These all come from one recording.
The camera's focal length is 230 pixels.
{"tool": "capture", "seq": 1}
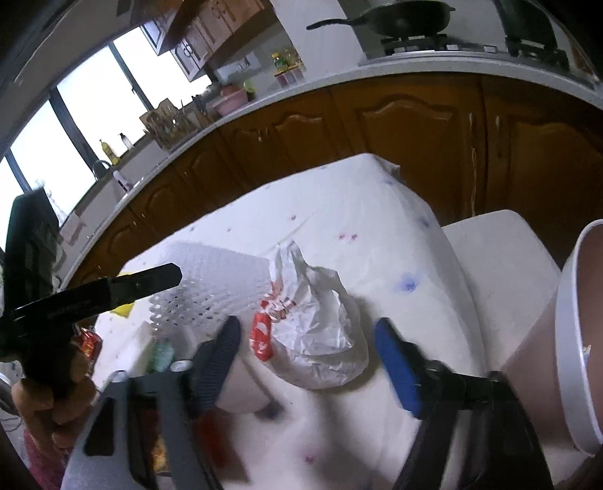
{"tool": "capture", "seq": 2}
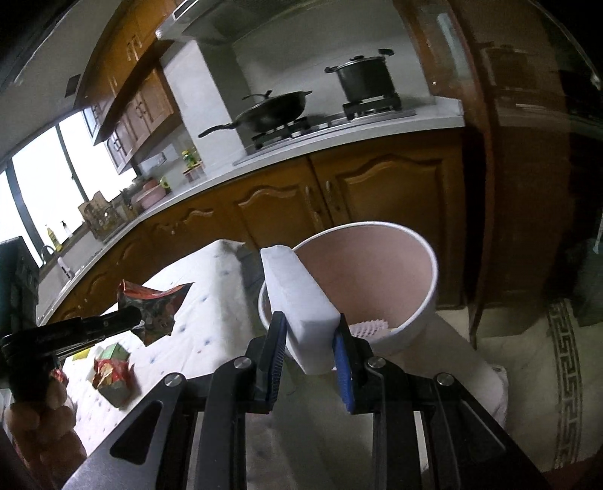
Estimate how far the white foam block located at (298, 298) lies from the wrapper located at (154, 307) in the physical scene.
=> 14.0 centimetres
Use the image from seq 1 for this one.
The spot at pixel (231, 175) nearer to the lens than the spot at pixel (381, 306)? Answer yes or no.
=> No
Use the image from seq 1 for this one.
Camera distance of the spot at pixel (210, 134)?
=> 117.8 centimetres
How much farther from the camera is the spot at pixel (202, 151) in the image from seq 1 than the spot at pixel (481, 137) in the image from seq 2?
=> 77.2 centimetres
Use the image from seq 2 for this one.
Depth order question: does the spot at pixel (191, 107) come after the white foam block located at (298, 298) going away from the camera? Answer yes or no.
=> Yes
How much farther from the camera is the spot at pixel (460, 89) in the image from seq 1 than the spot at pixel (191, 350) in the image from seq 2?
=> 6.7 centimetres
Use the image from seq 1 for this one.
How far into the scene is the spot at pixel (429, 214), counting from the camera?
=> 21.5 centimetres
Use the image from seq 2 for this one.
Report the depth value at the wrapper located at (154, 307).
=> 16.9 centimetres
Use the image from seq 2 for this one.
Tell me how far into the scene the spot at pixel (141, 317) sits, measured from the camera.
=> 16.2 centimetres
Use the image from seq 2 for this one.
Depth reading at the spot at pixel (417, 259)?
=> 26.1 centimetres
